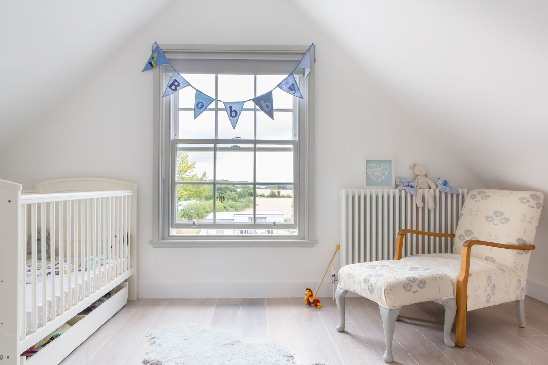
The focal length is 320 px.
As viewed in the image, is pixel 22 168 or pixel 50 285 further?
pixel 22 168

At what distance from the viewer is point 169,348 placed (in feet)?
5.53

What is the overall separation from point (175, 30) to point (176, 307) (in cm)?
211

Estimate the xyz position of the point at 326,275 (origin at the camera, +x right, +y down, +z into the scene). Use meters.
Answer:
(0.43, 0.75, 2.56)

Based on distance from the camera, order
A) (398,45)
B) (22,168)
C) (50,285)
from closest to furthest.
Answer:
(50,285)
(398,45)
(22,168)

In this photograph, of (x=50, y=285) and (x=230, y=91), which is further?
(x=230, y=91)

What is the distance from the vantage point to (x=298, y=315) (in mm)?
2162

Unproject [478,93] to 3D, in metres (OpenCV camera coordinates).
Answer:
(1.18, -0.51, 1.83)

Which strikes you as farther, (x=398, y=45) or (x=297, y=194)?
(x=297, y=194)

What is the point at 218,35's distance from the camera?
8.24 ft

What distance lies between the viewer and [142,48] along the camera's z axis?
2492mm

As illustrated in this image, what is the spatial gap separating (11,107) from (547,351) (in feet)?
11.4

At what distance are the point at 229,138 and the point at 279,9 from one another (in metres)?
1.10

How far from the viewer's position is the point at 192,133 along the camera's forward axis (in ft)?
8.57

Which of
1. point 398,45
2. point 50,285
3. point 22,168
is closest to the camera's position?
point 50,285

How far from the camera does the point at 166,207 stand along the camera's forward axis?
8.30ft

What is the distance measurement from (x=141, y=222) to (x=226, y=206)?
68cm

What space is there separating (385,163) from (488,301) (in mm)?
1185

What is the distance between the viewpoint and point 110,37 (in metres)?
2.26

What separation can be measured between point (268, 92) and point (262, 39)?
0.46 metres

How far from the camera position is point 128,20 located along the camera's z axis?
2256mm

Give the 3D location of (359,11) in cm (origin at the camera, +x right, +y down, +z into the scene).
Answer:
(55, -109, 203)

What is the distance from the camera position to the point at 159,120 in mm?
2480
